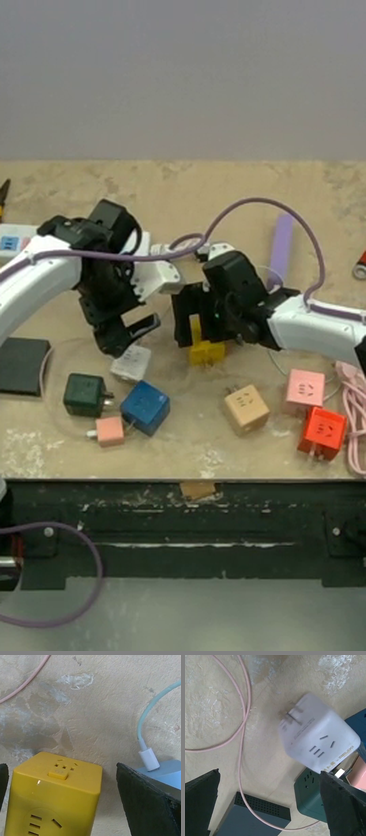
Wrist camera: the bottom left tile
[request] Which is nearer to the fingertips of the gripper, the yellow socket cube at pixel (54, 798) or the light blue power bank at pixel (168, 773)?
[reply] the yellow socket cube
